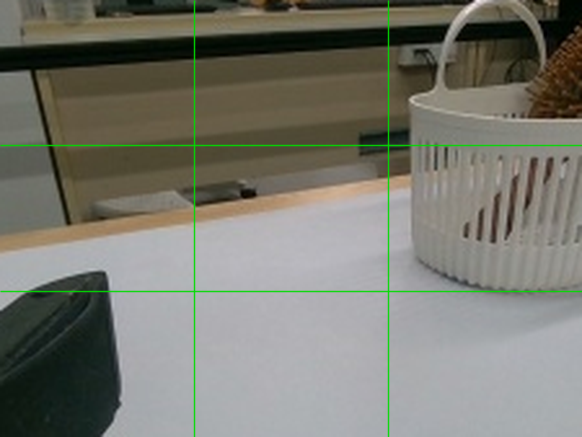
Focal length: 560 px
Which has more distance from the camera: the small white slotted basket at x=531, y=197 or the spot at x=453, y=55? spot at x=453, y=55
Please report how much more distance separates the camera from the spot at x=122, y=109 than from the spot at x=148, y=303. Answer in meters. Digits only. 1.058
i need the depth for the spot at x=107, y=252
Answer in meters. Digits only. 0.409
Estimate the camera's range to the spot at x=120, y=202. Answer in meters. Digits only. 1.475
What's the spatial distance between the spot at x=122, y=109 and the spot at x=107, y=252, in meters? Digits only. 1.058
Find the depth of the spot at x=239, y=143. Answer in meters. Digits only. 1.525
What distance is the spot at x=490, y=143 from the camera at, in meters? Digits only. 0.290
